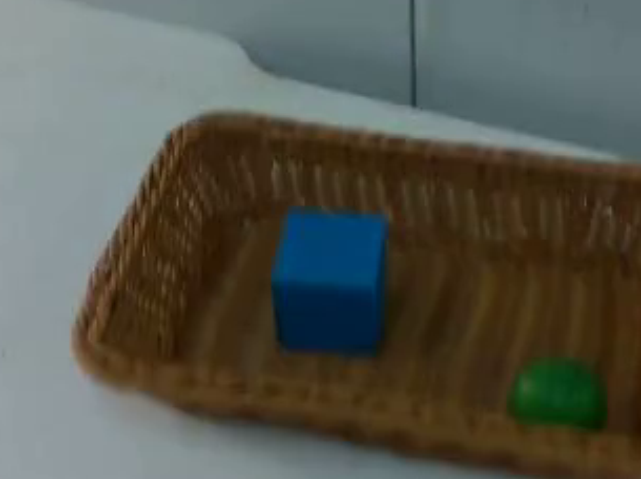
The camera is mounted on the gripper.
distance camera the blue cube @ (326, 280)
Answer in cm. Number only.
60.0
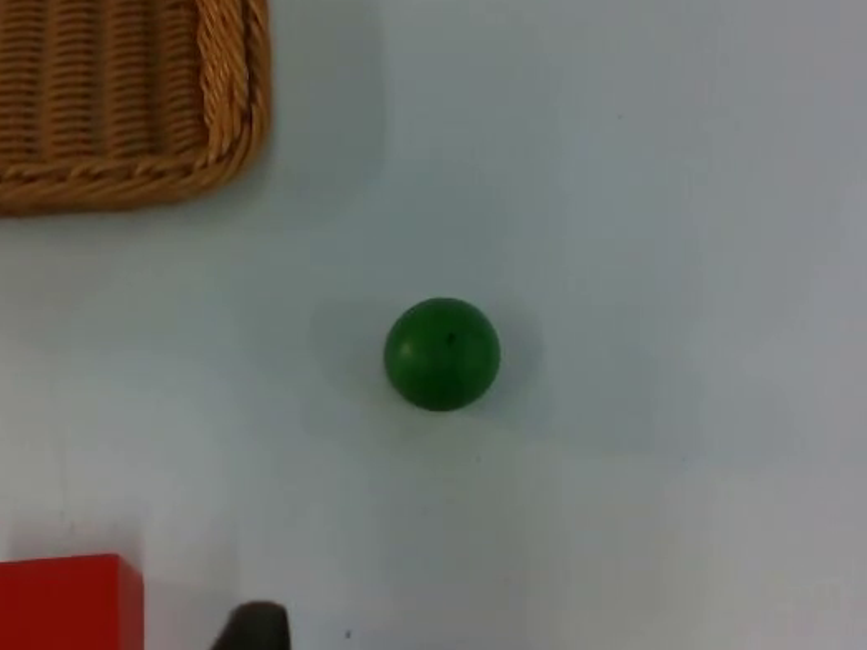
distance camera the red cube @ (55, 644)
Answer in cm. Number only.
32.7
